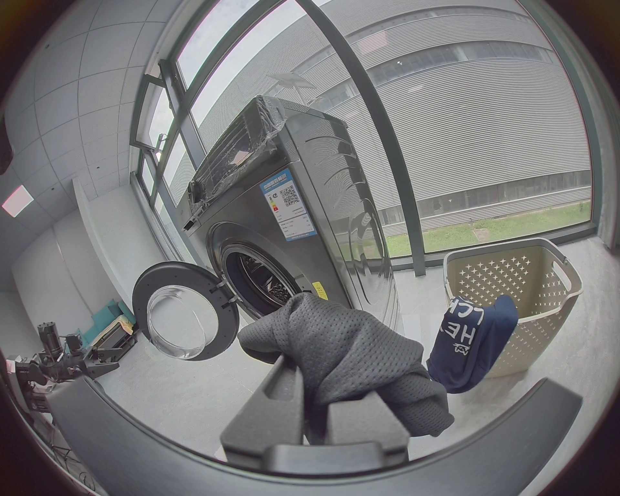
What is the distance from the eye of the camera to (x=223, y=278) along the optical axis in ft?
1.960

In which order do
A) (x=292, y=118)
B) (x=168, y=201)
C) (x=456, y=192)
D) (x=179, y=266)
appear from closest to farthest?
(x=292, y=118)
(x=179, y=266)
(x=456, y=192)
(x=168, y=201)

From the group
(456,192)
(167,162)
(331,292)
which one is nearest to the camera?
(331,292)

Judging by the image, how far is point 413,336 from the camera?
1.908 feet

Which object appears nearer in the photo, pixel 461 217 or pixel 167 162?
pixel 461 217

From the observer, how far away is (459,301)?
264 millimetres

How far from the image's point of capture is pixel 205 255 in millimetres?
560

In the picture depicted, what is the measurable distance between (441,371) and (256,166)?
59.1 cm

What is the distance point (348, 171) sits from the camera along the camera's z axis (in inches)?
15.64

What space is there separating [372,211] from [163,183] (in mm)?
3102

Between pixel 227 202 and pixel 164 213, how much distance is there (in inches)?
135.52

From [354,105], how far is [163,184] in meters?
2.926

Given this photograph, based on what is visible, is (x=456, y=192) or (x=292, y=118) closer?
(x=292, y=118)

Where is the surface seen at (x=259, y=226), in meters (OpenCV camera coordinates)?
(-0.099, -0.040, 0.319)

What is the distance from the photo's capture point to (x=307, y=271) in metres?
0.315

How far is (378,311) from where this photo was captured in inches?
17.04

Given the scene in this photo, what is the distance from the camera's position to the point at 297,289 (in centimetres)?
37.9

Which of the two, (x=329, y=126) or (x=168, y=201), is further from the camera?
(x=168, y=201)

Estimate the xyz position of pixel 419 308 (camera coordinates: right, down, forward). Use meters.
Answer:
(0.521, 0.288, 0.684)

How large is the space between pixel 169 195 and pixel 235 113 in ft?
6.586

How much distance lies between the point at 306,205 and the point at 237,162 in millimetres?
142

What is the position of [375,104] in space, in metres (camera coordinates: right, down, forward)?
(0.285, -0.621, 0.564)

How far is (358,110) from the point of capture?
2.257ft
